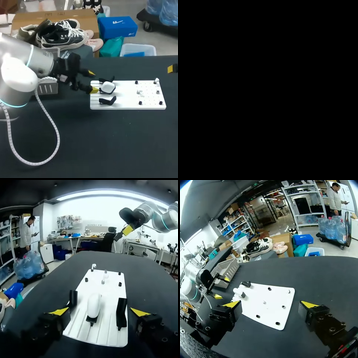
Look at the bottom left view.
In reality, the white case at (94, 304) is 26 mm wide.
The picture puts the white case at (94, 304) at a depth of 158 mm.
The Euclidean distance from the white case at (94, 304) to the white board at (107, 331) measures 67 mm.
